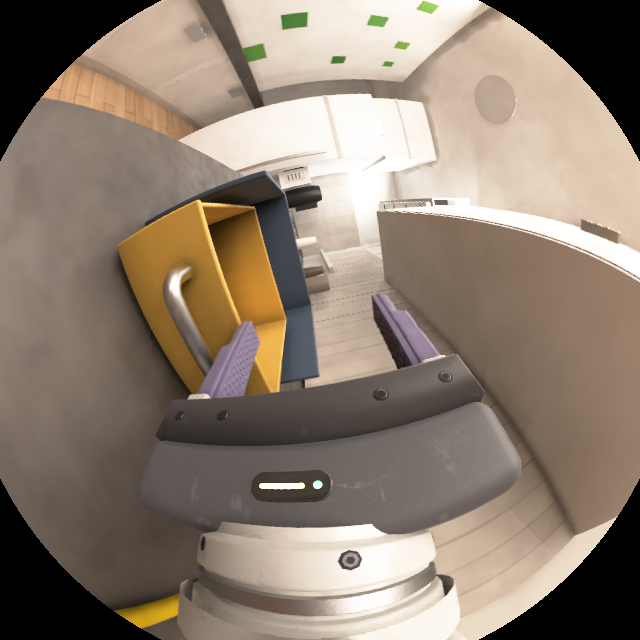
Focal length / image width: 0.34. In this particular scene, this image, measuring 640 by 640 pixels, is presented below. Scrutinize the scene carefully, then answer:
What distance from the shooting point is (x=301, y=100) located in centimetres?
122.4

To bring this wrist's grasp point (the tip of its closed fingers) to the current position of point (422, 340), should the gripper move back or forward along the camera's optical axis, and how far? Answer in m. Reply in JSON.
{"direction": "back", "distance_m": 0.062}

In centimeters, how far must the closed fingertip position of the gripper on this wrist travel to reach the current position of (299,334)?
17.7

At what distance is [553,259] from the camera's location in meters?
0.244

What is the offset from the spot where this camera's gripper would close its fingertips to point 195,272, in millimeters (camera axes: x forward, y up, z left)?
(-27, 32, 78)

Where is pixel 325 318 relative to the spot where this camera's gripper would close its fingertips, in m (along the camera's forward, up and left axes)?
(1.078, 0.008, -0.037)

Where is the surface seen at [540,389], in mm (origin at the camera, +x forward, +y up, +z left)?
(316, -176, -558)

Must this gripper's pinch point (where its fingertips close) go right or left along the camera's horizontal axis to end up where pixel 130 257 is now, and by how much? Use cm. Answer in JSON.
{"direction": "left", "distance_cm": 13.6}

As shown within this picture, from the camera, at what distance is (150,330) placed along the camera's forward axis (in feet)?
0.483

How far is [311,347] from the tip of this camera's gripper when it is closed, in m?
0.143

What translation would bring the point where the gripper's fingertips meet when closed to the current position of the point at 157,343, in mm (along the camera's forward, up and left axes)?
(1, -21, 140)

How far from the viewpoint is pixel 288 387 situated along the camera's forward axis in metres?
0.618

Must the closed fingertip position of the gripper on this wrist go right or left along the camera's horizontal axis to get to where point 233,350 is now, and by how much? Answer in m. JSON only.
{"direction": "left", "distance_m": 0.046}

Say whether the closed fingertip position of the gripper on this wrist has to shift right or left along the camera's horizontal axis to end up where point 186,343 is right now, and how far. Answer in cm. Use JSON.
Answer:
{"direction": "left", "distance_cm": 7.7}

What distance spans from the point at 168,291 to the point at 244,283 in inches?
8.55

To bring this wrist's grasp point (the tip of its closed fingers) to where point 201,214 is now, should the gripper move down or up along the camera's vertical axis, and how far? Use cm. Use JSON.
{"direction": "up", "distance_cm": 6.6}

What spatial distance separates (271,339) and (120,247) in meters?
0.226

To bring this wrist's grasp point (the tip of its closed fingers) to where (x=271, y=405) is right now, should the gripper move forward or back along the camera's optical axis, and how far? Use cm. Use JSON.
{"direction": "back", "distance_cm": 9.1}

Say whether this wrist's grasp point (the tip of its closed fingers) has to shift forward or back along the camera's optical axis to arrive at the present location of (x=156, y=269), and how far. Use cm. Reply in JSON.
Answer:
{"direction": "back", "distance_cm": 3.3}

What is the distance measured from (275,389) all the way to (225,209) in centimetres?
18.4
